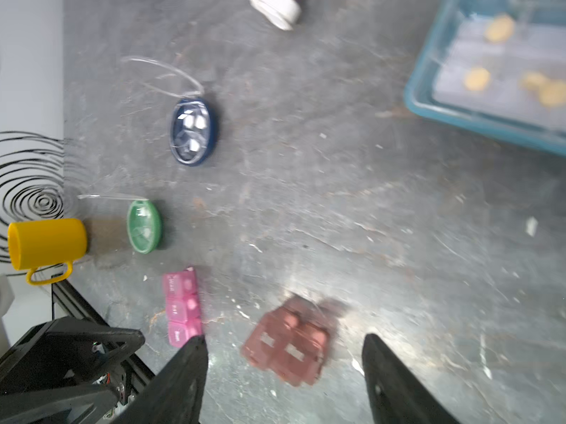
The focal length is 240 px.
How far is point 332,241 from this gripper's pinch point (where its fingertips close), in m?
0.117

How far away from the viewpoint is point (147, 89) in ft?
1.117

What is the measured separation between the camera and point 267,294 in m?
0.243

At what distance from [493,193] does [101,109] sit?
1.812 feet

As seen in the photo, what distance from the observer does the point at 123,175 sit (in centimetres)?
39.1

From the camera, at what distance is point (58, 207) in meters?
0.605

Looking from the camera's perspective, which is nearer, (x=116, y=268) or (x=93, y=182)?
(x=116, y=268)

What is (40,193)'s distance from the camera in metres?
0.572

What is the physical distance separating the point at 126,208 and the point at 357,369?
396 mm

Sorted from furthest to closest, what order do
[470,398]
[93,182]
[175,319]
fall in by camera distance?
[93,182]
[175,319]
[470,398]

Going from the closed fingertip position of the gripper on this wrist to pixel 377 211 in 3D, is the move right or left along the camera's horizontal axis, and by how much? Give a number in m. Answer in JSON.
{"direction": "right", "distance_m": 0.071}

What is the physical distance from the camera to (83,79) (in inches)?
17.87

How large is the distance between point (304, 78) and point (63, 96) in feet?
1.953

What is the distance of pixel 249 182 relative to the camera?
9.75 inches

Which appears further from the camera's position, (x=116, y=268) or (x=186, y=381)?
(x=116, y=268)

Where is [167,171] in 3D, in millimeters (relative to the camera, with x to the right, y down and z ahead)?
(-159, -52, 326)

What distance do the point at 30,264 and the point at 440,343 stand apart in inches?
23.88

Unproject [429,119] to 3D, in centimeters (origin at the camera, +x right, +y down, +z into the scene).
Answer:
(9.9, -5.8, 15.9)

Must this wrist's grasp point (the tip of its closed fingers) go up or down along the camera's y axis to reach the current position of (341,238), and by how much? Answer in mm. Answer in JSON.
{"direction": "up", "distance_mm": 30}

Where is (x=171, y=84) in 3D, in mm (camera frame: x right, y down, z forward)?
(-145, -155, 309)

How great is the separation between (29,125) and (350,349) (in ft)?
2.511

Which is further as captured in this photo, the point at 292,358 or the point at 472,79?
the point at 292,358

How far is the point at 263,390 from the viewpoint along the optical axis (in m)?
0.253

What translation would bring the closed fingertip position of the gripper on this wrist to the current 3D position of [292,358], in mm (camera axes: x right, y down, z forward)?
(6, 56, 89)

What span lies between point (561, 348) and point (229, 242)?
258 mm

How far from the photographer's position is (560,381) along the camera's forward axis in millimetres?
133

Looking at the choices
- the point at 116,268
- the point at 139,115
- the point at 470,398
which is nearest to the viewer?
the point at 470,398
